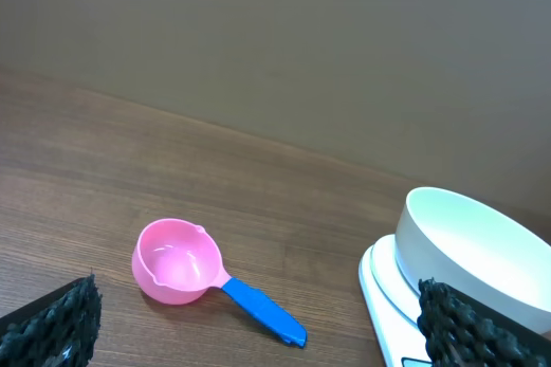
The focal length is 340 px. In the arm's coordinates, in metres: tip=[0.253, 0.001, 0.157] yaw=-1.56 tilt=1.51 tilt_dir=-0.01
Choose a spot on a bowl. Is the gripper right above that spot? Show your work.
Bowl: pixel (466, 246)
Where the gripper would land: below the image
Offset right in the image ≈ 0.279 m
Offset up in the image ≈ 0.237 m
Image right, in the arm's axes = (cos(yaw), sin(yaw)) = (cos(-1.56), sin(-1.56)) = (0.011, -1.000)
Image up, in the arm's axes = (-sin(yaw), cos(yaw)) = (1.000, 0.011)
Move = offset right * image right + offset up * image up = 0.279 * (0.011, -1.000) + 0.237 * (1.000, 0.011) = (0.240, -0.276) m
Goal = tip + move = (0.253, 0.001) + (0.240, -0.276) = (0.493, -0.275) m
Length of the move = sqrt(0.240^2 + (-0.276)^2) = 0.366 m
Lined up (within 0.02 m)? 0.366 >= 0.02, so no
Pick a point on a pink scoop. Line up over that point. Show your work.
Pink scoop: pixel (177, 261)
Where the gripper would land: below the image
Offset right in the image ≈ -0.034 m
Offset up in the image ≈ 0.163 m
Image right, in the arm's axes = (cos(yaw), sin(yaw)) = (cos(-1.56), sin(-1.56)) = (0.011, -1.000)
Image up, in the arm's axes = (-sin(yaw), cos(yaw)) = (1.000, 0.011)
Move = offset right * image right + offset up * image up = -0.034 * (0.011, -1.000) + 0.163 * (1.000, 0.011) = (0.163, 0.036) m
Goal = tip + move = (0.253, 0.001) + (0.163, 0.036) = (0.416, 0.037) m
Length of the move = sqrt(0.163^2 + 0.036^2) = 0.167 m
Already lined up (within 0.02 m)? 0.167 >= 0.02, so no
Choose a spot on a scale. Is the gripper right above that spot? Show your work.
Scale: pixel (390, 297)
Where the gripper would land: below the image
Offset right in the image ≈ 0.165 m
Offset up in the image ≈ 0.156 m
Image right, in the arm's axes = (cos(yaw), sin(yaw)) = (cos(-1.56), sin(-1.56)) = (0.011, -1.000)
Image up, in the arm's axes = (-sin(yaw), cos(yaw)) = (1.000, 0.011)
Move = offset right * image right + offset up * image up = 0.165 * (0.011, -1.000) + 0.156 * (1.000, 0.011) = (0.158, -0.163) m
Goal = tip + move = (0.253, 0.001) + (0.158, -0.163) = (0.411, -0.162) m
Length of the move = sqrt(0.158^2 + (-0.163)^2) = 0.227 m
Lined up (within 0.02 m)? 0.227 >= 0.02, so no
